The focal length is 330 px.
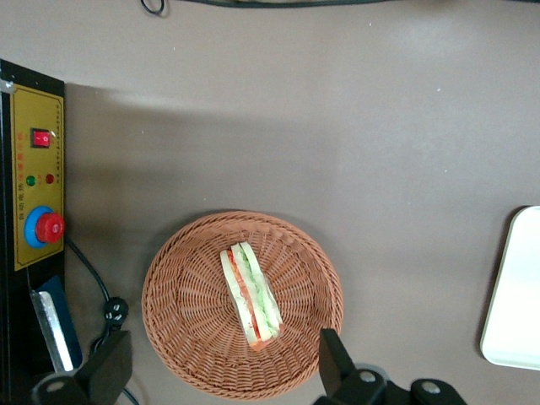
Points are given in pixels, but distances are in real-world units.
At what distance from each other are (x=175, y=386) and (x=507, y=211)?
609 mm

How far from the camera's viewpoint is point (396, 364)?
0.543 metres

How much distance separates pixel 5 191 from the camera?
382mm

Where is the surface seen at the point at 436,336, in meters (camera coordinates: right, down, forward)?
(0.270, 0.213, 0.535)

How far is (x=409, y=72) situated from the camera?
0.477 meters

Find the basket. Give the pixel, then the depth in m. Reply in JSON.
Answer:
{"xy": [178, 279], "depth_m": 0.514}

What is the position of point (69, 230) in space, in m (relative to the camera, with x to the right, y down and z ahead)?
(-0.322, 0.038, 0.516)

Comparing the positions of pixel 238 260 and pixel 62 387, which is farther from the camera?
pixel 238 260

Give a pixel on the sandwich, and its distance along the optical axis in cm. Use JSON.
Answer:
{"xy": [251, 293], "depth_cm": 43.9}

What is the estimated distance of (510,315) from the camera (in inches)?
20.57

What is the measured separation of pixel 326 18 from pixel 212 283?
0.430m

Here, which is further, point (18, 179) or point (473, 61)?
point (473, 61)

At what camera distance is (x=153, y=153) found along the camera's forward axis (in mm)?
498

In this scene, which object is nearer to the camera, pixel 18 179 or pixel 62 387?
pixel 62 387

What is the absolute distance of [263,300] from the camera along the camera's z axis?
434mm

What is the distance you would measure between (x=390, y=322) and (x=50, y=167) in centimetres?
56.6

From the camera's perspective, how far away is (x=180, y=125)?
1.614 ft

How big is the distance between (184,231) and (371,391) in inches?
15.36

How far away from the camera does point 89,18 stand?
18.62 inches
